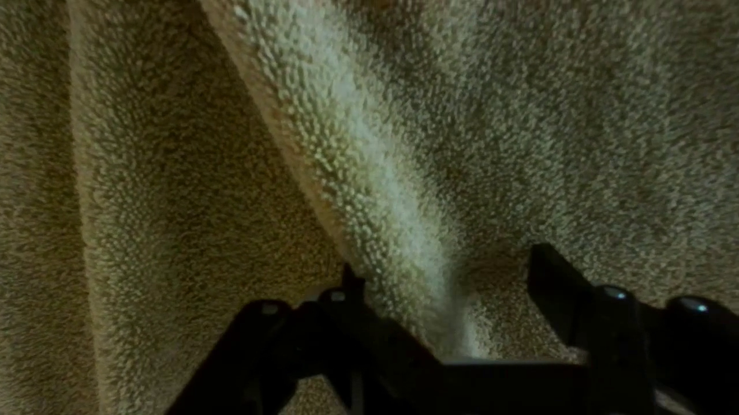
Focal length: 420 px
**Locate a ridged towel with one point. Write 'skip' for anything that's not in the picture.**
370,162

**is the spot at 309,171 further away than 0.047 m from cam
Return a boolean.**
true

